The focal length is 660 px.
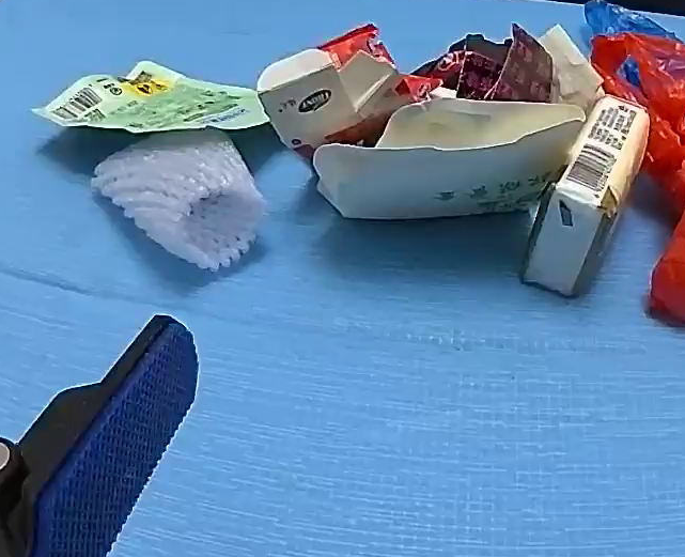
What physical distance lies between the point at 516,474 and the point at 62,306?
18.6 centimetres

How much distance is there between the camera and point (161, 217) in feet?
0.834

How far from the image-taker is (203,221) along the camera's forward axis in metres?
0.257

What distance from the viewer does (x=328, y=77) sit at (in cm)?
23.9

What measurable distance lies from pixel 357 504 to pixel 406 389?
0.158 feet

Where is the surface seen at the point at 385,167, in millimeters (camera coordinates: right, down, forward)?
(15, -40, 237)

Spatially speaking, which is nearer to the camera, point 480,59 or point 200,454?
point 200,454

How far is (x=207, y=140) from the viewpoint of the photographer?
276 mm

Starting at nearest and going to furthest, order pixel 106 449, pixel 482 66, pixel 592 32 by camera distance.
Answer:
1. pixel 106 449
2. pixel 482 66
3. pixel 592 32

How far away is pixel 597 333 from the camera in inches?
9.70

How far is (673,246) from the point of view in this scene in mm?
234

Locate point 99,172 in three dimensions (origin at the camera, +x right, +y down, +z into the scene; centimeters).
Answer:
(-11.1, -4.3, 28.3)

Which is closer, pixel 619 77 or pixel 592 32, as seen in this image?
pixel 619 77

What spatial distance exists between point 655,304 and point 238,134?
216 mm

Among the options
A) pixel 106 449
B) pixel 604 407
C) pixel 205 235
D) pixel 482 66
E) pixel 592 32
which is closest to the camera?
pixel 106 449

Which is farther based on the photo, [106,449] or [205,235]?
[205,235]

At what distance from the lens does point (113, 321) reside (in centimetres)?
25.4

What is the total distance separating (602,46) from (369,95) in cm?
12.6

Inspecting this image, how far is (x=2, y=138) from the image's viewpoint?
0.328 meters

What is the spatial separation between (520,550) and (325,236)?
15.2 cm

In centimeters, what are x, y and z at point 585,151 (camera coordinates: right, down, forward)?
(9.3, -4.7, 23.7)

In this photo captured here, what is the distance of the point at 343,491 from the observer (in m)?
0.210

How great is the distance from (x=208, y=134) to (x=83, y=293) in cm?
8.9
